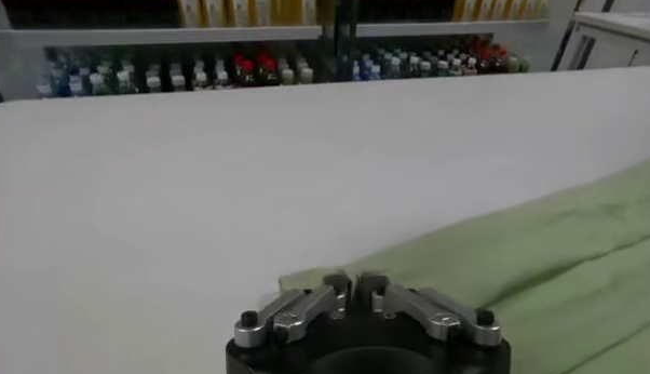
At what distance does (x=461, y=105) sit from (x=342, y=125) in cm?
20.0

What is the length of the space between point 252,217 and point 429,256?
0.150 metres

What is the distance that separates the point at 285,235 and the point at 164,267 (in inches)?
3.63

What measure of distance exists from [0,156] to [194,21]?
0.869 meters

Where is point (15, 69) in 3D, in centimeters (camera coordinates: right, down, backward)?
(-86.6, -32.7, -101.8)

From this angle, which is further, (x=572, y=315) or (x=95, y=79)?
(x=95, y=79)

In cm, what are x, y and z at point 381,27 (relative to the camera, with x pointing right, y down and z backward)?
(19.5, -54.5, -122.3)

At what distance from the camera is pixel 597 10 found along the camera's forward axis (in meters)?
2.210

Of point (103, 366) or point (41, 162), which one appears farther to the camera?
point (41, 162)

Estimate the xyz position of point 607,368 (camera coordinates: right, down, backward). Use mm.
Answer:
(175, 112, -213)

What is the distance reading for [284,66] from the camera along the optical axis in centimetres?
130.1

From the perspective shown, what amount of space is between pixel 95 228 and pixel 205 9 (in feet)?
3.248

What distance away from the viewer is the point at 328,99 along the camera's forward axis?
512mm

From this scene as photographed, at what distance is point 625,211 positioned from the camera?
33.7cm

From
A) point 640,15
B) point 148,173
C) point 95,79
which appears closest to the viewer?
point 148,173

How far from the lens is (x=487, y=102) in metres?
0.537

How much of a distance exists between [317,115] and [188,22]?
0.833 meters

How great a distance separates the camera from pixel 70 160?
36.0cm

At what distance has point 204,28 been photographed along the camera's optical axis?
108.4cm

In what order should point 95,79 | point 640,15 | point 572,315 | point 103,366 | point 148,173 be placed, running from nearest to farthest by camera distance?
point 103,366, point 572,315, point 148,173, point 95,79, point 640,15

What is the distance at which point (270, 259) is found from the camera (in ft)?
0.884

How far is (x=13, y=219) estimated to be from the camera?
289 mm

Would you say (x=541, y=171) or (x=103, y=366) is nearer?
(x=103, y=366)
